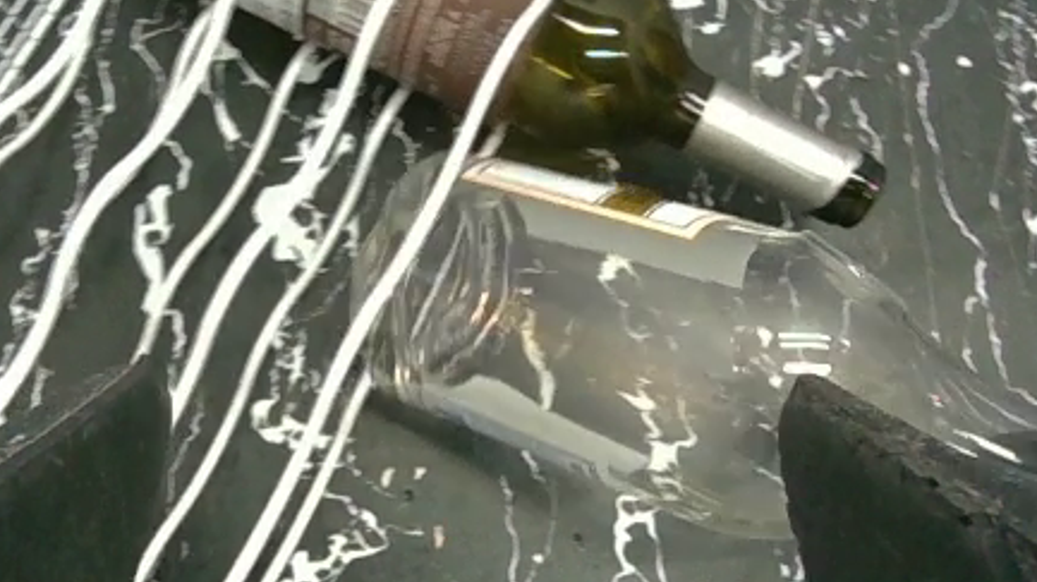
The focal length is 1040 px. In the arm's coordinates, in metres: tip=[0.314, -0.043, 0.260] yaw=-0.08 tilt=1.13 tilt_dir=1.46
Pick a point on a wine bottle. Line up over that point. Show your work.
Wine bottle: at (609, 87)
Going straight down, the gripper lands at: (438, 468)
Error right in the picture ~ 0.056 m
Error up in the picture ~ 0.125 m
Picture right, in the arm's axes = (cos(yaw), sin(yaw)) = (cos(-0.08), sin(-0.08)) = (0.997, -0.080)
Picture up, in the arm's axes = (-sin(yaw), cos(yaw)) = (0.080, 0.997)
Move = error right * picture right + error up * picture up = 0.056 * (0.997, -0.080) + 0.125 * (0.080, 0.997) = (0.066, 0.120) m
New position = tip + move = (0.314, -0.043) + (0.066, 0.120) = (0.380, 0.077) m
Length of the move = sqrt(0.066**2 + 0.120**2) = 0.137 m
Lined up before the move (within 0.02 m)? 0.137 >= 0.02, so no
